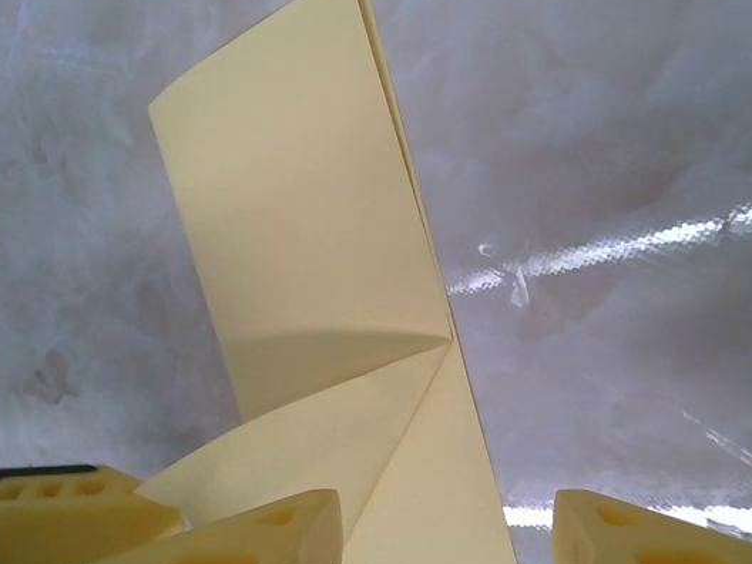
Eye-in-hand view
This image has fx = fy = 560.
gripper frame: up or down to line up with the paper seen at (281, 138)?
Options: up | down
up

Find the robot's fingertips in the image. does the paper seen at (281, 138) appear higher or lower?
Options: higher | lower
higher

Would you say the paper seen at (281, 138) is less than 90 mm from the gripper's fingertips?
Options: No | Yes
No

